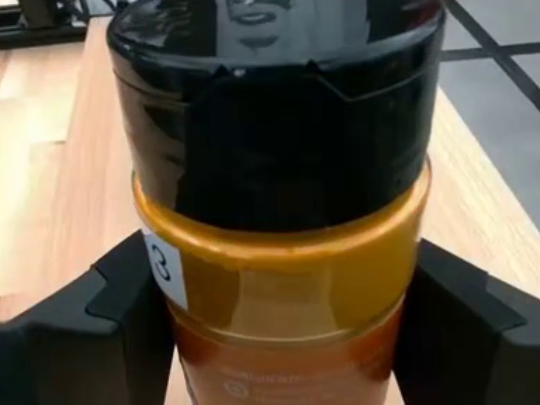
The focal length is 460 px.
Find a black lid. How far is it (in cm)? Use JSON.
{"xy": [277, 59], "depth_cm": 5.0}
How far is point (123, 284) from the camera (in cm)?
6.9
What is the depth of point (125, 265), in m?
0.076
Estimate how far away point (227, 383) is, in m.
0.074
